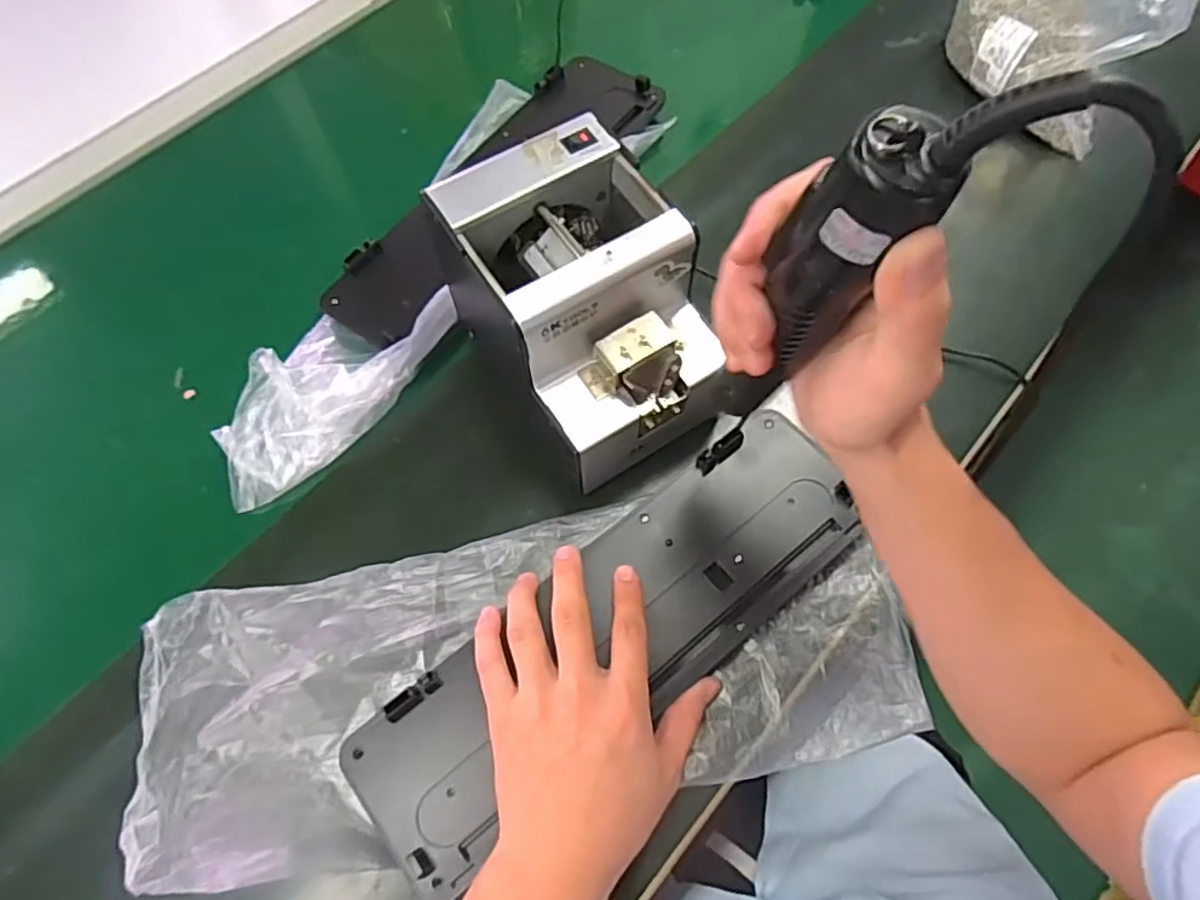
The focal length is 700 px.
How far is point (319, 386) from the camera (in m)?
0.50
